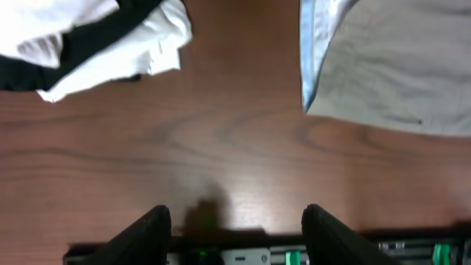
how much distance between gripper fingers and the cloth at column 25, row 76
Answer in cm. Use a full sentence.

Distance from the claw tips to the cloth at column 25, row 76 is estimated at 26.1 cm.

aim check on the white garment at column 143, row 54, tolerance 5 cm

no

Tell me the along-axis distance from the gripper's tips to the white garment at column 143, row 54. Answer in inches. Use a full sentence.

Depth-wise, along the approach, the white garment at column 143, row 54 lies in front of the fingers by 9.0 in.

